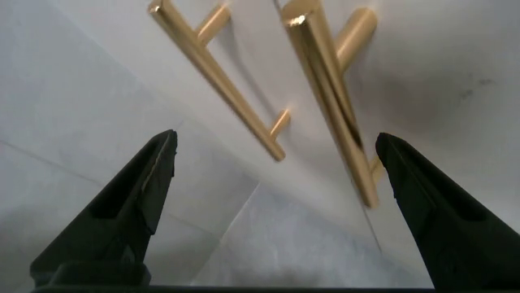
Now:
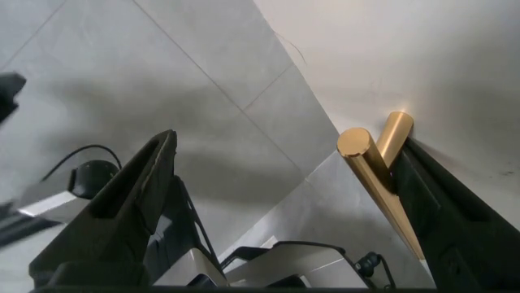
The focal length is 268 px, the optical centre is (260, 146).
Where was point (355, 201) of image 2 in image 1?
[273, 256]
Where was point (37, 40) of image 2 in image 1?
out of view
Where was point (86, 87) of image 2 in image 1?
out of view
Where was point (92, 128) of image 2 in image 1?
out of view
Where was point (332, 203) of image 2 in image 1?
[252, 263]
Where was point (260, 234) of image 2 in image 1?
out of view
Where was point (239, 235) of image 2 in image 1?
out of view
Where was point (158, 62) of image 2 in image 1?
out of view
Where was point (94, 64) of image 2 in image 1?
out of view
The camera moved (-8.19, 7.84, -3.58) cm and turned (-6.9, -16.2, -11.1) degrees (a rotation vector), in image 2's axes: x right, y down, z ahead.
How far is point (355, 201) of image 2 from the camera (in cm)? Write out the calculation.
Same point in image 1: (273, 256)
Lens distortion: small
With the camera's turn undone = (273, 256) rotated by (6.9, 16.2, 11.1) degrees = (330, 232)
Shift in y = 232 - 201 = 31 px
Pixels from centre = 232 - 146 = 86 px
Depth = (focal length * move down - pixels from centre * move ahead) / shift = (268 * 7.84 - 86 * (-3.58)) / 31 = (2101.12 - (-307.88)) / 31 = 2409 / 31 = 77.7 cm
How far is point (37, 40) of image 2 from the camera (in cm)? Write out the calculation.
Same point in image 1: out of view, so can't triangulate
Estimated depth ≈ 44.6 cm
